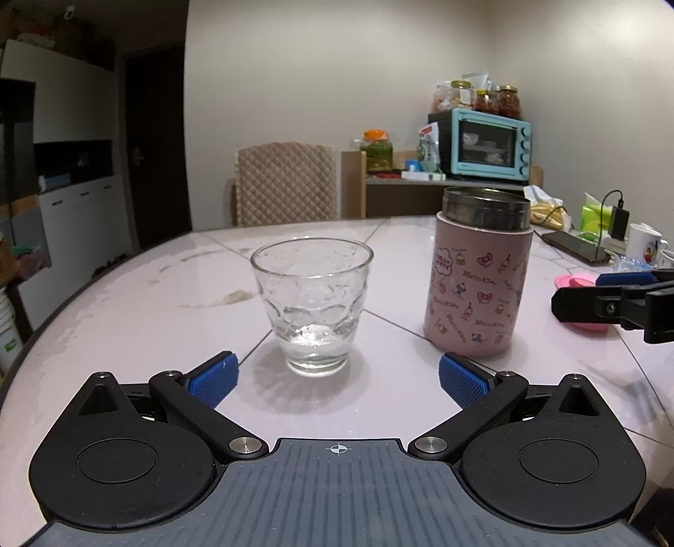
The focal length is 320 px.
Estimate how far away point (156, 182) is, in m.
2.42
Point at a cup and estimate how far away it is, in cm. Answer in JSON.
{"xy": [312, 282], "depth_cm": 18.9}
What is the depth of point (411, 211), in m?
1.47
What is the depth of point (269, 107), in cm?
123.6
